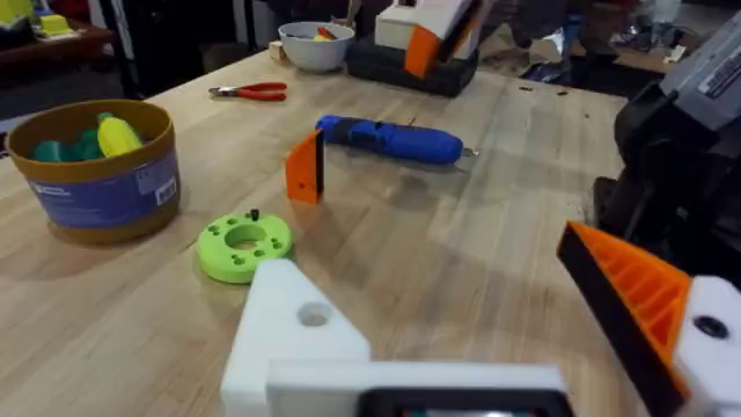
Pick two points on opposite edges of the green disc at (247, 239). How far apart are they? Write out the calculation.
Real size ≈ 8.9 cm
Endpoints: (203, 273), (278, 217)
Size in pixels = √((278 - 203)² + (273 - 217)²) = 94 px
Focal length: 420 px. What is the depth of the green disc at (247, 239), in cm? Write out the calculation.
Distance = focal length · real size / size in pixels = 420 · 8.9 / 94 = 39.8 cm
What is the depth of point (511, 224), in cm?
48.1
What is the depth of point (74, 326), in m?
0.336
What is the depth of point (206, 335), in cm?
33.6
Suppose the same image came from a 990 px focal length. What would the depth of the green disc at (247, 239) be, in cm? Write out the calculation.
Distance = focal length · real size / size in pixels = 990 · 8.9 / 94 = 93.7 cm
